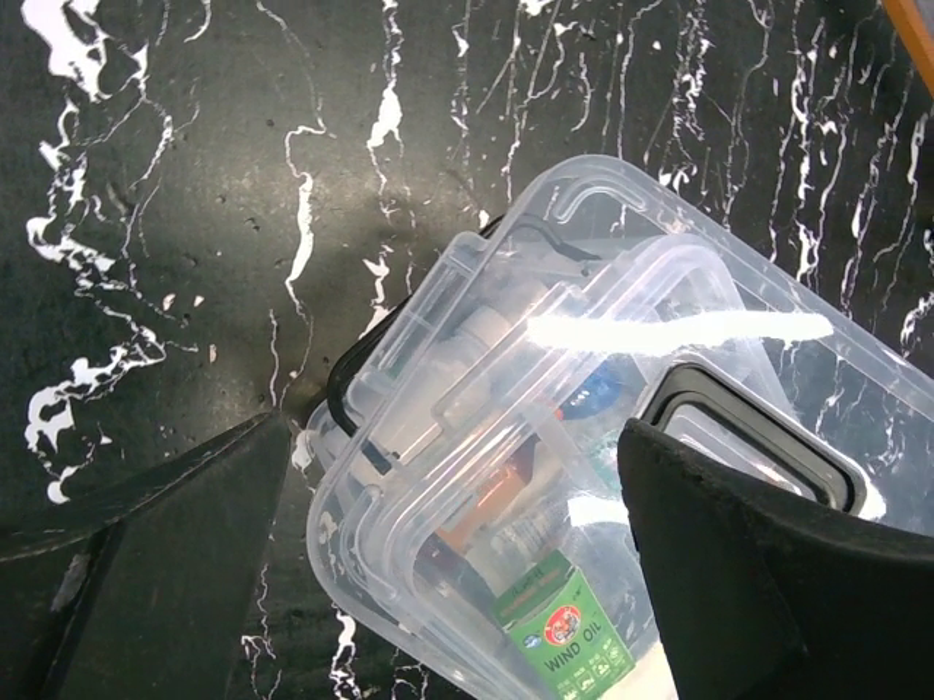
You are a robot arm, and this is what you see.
**Question:** Would you say the green packet near (549, 611) is less than 20 centimeters from the gripper's fingertips? Answer yes or no.
**Answer:** Yes

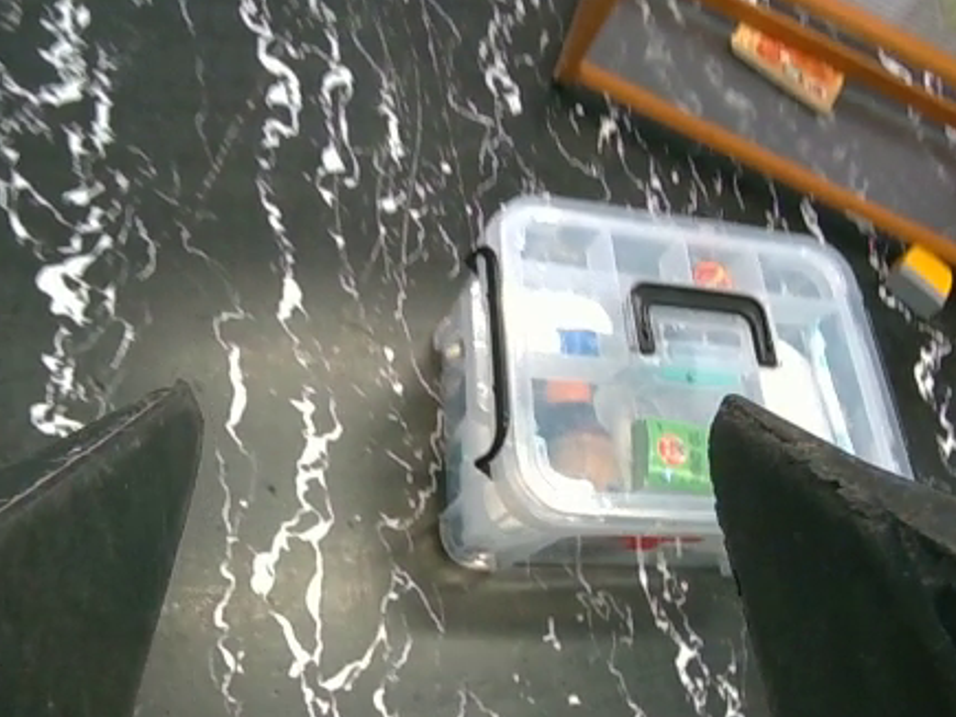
**Question:** Would you say the green packet near (669, 449) is less than 10 centimeters from the gripper's fingertips? Answer yes or no.
**Answer:** No

